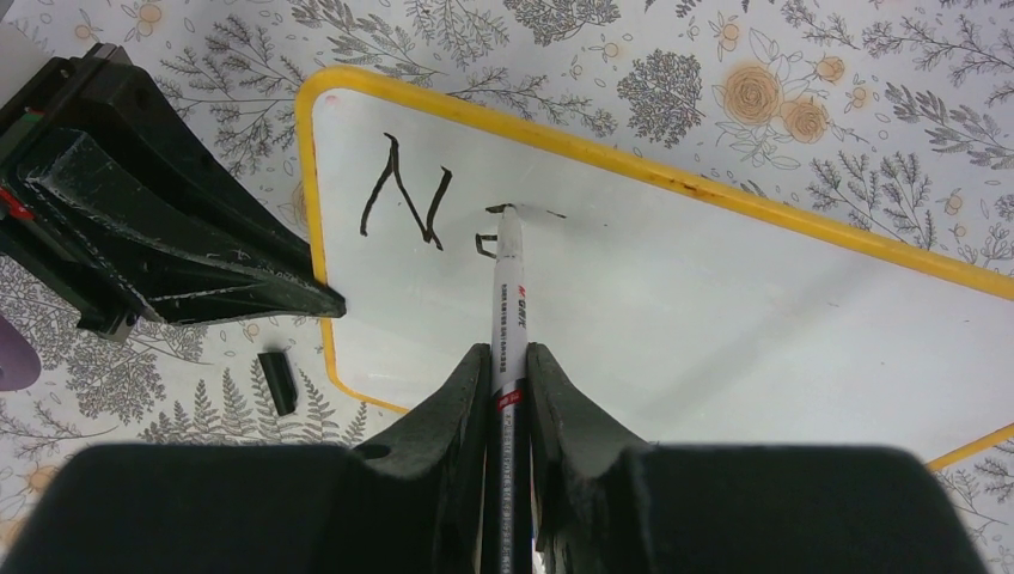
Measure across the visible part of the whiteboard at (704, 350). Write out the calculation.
Actual span: about 28.5 cm
Edge pixels: (316, 230), (979, 436)
Span in the image = sqrt((979 - 316)^2 + (436 - 230)^2) = 694 px
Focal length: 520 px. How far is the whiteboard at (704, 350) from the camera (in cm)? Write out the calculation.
Depth = focal length * actual span / span in the image = 520 * 28.5 / 694 = 21.4 cm
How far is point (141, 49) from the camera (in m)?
0.320
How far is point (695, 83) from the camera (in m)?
0.339
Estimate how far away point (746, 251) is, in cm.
17.7
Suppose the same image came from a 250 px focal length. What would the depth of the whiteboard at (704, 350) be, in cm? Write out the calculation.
Depth = focal length * actual span / span in the image = 250 * 28.5 / 694 = 10.3 cm
